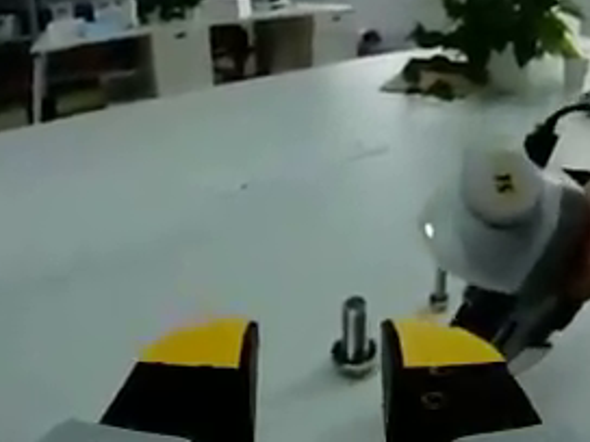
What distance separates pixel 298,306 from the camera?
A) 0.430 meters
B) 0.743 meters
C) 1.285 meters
A)

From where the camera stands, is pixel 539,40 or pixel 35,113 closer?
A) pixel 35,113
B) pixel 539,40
B)

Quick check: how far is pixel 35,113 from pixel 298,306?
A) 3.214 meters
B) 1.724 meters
A)

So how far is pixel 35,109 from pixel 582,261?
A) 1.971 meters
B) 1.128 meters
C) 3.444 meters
C)

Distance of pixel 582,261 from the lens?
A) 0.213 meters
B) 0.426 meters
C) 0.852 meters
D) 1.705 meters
A)

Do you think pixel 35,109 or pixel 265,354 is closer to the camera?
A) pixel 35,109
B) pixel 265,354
B)

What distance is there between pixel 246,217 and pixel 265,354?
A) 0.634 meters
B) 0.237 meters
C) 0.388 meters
B)

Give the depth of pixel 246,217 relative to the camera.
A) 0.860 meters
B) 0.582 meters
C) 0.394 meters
B)

